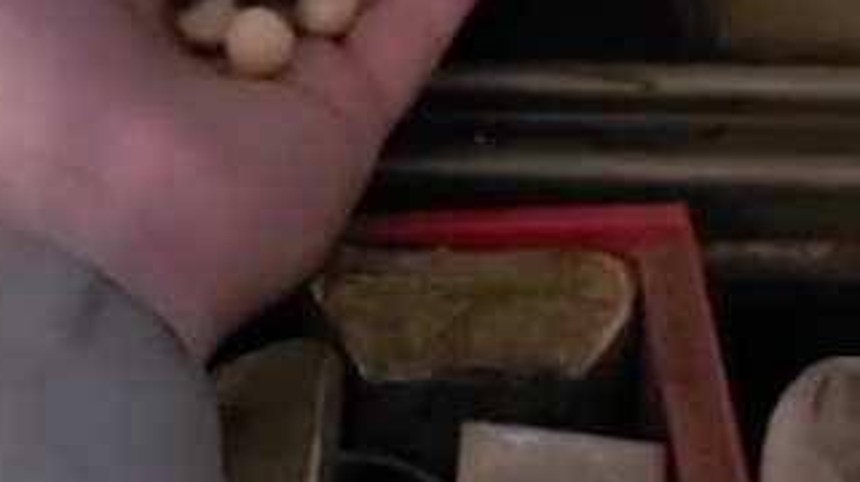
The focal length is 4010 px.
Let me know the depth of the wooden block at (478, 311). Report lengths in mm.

886 mm

